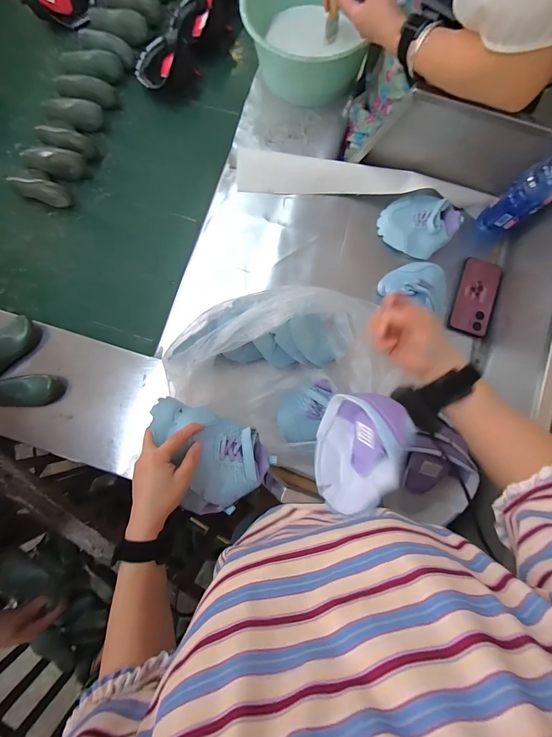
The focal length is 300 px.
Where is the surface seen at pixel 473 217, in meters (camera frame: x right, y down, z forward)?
(0.436, -0.333, 0.655)

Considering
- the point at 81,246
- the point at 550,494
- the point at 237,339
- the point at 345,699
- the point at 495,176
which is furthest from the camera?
the point at 81,246

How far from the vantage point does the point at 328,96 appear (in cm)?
73.0

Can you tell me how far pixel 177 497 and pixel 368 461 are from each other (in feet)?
0.788

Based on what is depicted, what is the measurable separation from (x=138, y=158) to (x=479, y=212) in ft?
2.609

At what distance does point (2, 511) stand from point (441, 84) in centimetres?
139.4

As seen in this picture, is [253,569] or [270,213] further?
[270,213]

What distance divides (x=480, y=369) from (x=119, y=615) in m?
0.708

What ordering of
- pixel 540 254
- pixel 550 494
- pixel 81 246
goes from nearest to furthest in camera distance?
pixel 550 494, pixel 540 254, pixel 81 246

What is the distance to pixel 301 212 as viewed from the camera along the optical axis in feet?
2.203

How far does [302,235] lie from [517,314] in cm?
45.7

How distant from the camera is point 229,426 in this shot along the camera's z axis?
0.466 meters

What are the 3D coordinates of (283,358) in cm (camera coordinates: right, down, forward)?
(1.4, -1.9, 56.3)

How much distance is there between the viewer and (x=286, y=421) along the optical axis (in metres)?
0.564

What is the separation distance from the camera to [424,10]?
0.459 m

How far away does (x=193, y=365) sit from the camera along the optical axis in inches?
19.37

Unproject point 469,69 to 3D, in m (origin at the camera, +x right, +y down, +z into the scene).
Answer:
(0.281, -0.435, 0.432)

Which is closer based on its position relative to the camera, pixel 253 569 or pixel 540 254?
pixel 253 569

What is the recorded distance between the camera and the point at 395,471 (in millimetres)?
309

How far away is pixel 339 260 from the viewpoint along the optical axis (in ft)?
2.139

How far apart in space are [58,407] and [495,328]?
912 mm

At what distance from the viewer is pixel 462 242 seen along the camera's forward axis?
66.2 centimetres

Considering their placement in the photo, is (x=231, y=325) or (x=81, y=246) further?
(x=81, y=246)
